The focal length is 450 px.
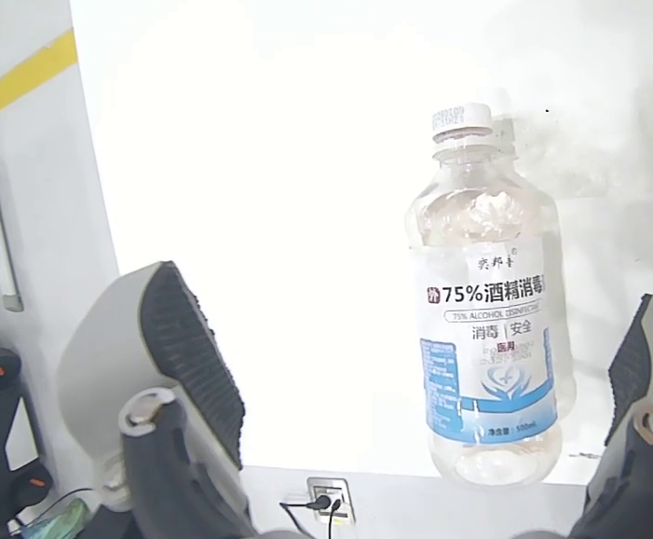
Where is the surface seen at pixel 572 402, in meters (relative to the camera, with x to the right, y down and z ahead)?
(0.133, 0.073, 0.222)

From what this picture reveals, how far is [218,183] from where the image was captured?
334 mm

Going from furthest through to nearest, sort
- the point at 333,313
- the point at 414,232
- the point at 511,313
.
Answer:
the point at 333,313 → the point at 414,232 → the point at 511,313

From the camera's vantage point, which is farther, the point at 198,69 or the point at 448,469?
the point at 198,69

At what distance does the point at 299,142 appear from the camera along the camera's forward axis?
294mm

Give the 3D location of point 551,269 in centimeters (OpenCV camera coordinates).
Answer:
(11.5, 0.0, 21.2)

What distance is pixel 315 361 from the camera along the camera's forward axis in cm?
30.8

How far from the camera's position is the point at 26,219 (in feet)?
5.119

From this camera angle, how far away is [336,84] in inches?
10.79

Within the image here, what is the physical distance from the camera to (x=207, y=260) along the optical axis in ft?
1.145

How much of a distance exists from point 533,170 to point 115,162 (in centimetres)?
32.4

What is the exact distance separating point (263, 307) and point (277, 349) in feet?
0.102

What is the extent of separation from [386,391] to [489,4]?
23.0 centimetres

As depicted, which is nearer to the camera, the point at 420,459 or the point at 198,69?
the point at 420,459

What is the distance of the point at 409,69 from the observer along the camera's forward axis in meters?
0.248

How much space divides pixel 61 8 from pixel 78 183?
0.484 meters

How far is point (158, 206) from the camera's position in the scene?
369mm
